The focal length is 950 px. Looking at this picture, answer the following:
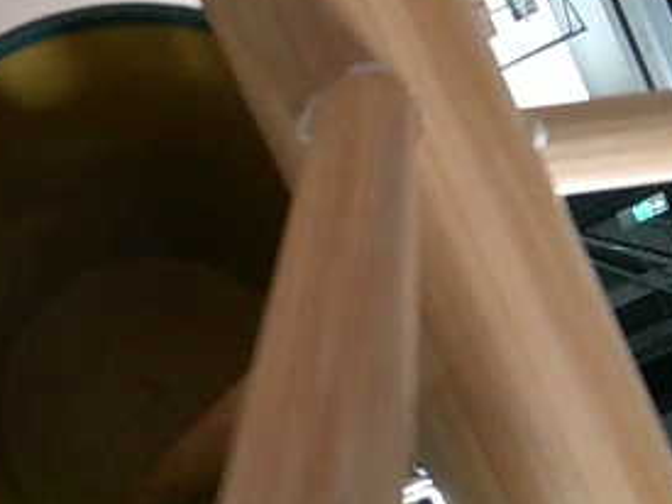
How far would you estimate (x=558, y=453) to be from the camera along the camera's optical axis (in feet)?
0.312

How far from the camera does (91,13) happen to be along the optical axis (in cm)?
13.7

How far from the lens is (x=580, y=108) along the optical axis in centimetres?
10.7

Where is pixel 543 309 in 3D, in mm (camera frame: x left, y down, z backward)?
(-19, 6, -94)

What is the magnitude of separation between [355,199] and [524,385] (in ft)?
0.108

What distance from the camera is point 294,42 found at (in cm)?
9.1

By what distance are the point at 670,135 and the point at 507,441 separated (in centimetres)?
3.8

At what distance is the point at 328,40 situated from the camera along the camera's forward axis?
9.0cm

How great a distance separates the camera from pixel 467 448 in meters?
0.097

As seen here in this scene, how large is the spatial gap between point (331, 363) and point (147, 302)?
5.45 inches

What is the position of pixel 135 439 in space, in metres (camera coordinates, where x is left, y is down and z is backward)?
(0.039, 0.037, -0.181)

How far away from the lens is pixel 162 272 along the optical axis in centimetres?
19.1

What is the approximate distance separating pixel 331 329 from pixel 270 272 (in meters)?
0.129

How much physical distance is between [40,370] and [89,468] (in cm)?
2.2

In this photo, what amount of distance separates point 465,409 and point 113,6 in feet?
0.267

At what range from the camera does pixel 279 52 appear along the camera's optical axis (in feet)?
0.303

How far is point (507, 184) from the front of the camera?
9.3cm

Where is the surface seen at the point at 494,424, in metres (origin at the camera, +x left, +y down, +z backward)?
(-0.015, 0.017, -0.095)
